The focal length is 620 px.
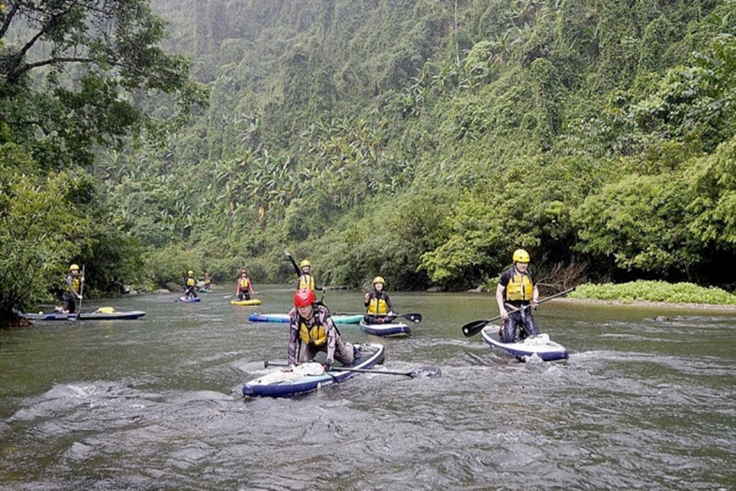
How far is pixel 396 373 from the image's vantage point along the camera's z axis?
777cm

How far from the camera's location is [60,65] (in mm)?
17750

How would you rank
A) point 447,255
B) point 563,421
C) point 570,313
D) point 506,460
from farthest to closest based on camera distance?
1. point 447,255
2. point 570,313
3. point 563,421
4. point 506,460

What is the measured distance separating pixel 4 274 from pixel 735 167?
61.4 feet

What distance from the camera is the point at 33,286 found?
13.7m

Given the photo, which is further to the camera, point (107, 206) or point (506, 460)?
point (107, 206)

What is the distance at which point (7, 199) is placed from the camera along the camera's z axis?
43.7 feet

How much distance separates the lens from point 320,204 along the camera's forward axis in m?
62.7

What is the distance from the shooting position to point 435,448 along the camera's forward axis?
208 inches

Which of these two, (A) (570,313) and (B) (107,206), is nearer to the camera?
(A) (570,313)

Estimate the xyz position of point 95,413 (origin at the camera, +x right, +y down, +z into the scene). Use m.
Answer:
(-2.97, 1.83, 6.71)

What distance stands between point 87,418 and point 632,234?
65.1 feet

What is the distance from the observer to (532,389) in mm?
7523

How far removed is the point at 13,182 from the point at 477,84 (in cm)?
5220

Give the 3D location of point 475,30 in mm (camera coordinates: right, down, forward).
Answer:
(12678, -25308, 72688)

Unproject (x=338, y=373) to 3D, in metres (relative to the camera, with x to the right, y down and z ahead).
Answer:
(-0.37, 1.63, 7.86)

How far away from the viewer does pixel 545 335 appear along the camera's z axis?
955 centimetres

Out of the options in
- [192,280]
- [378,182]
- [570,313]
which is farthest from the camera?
[378,182]

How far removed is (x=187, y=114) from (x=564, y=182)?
1755 centimetres

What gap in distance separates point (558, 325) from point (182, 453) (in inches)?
439

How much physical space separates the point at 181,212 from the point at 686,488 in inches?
2616

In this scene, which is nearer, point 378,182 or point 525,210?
point 525,210

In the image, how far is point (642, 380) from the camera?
7930 millimetres
